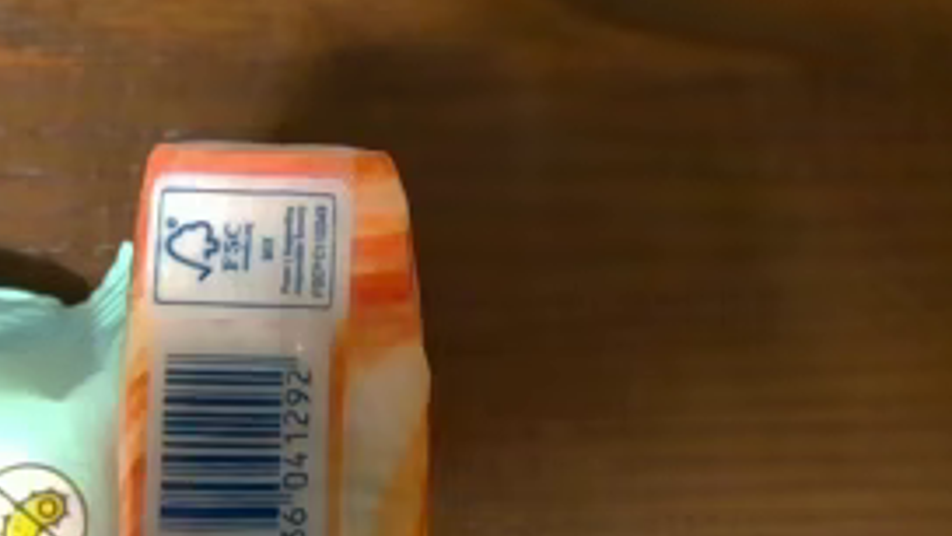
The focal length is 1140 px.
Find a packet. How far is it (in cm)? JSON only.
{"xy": [274, 366], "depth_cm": 10.2}
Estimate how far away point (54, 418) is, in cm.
12.5
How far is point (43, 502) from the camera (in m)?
0.123
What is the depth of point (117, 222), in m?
0.154
